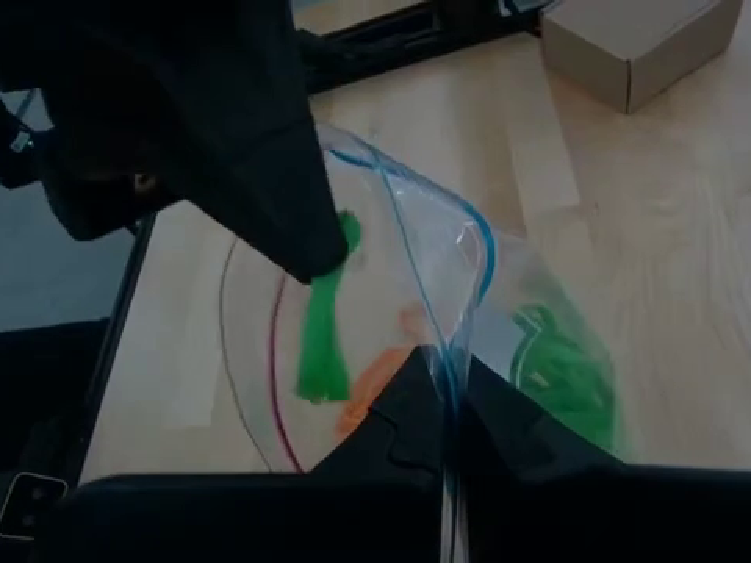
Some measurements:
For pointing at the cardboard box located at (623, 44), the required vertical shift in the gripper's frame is up.
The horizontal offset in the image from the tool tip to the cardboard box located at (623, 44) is 16.6 centimetres to the right.
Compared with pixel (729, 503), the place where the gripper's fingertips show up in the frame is higher.
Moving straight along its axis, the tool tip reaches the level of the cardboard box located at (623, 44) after 32.1 centimetres.
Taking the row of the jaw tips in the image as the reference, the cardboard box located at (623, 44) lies above it.
